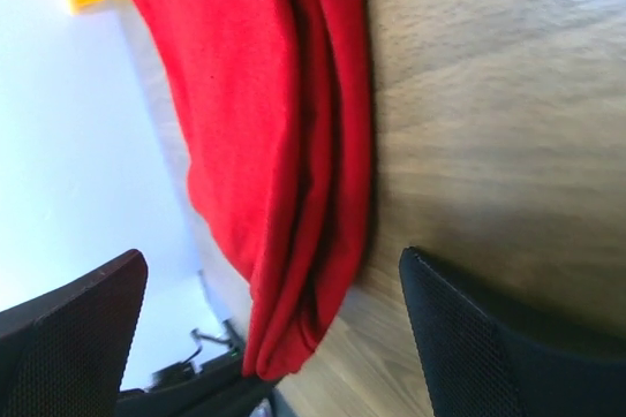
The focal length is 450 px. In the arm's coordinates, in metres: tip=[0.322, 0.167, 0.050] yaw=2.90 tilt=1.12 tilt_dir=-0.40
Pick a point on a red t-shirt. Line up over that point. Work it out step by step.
Red t-shirt: pixel (264, 114)
Spot straight below the gripper: (302, 245)
Offset right in the picture ~ -0.038 m
Offset up in the picture ~ 0.029 m
Picture right, in the arm's axes = (cos(yaw), sin(yaw)) = (cos(2.90), sin(2.90)) = (-0.971, 0.239)
Picture up, in the arm's axes = (-sin(yaw), cos(yaw)) = (-0.239, -0.971)
Move = offset right * picture right + offset up * picture up = -0.038 * (-0.971, 0.239) + 0.029 * (-0.239, -0.971) = (0.030, -0.037) m
Goal = tip + move = (0.322, 0.167) + (0.030, -0.037) = (0.352, 0.130) m
Distance to move = sqrt(0.030**2 + (-0.037)**2) = 0.048 m
Already lined up (within 0.02 m)? 0.048 >= 0.02, so no
